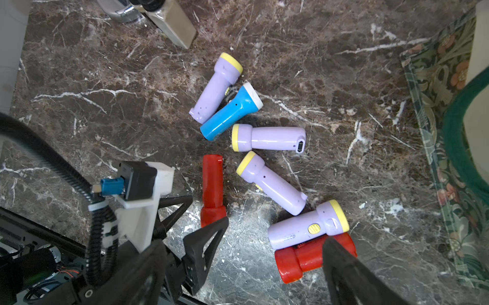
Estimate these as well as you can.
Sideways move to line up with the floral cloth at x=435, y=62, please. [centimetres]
right 26.9
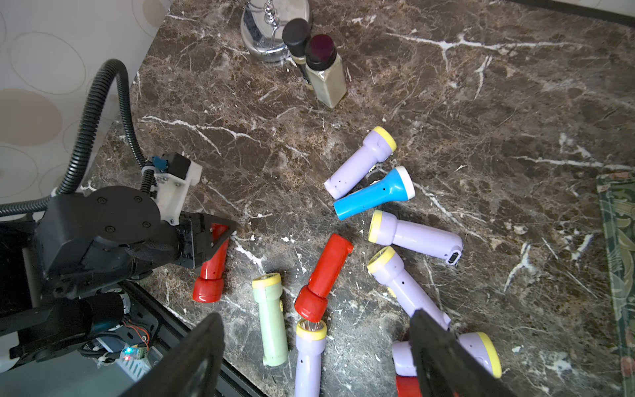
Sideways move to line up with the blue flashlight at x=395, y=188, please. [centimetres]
right 10.9
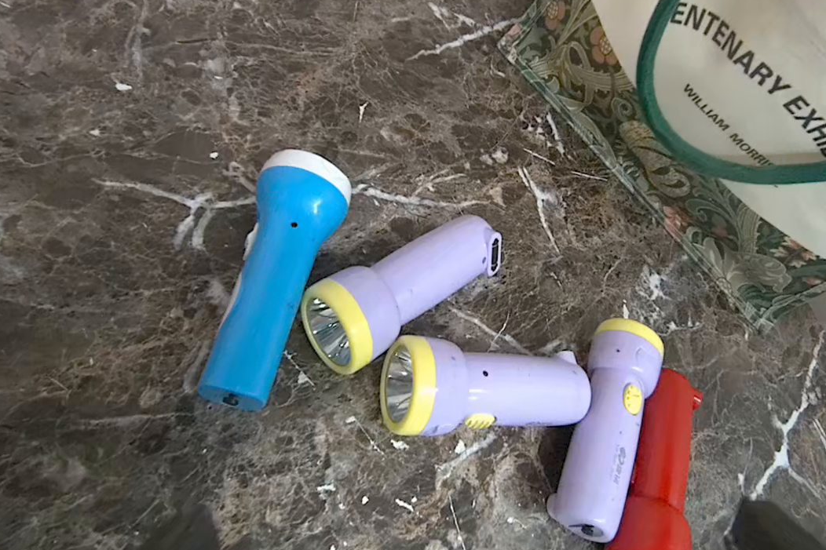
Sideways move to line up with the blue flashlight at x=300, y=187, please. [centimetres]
left 8.5
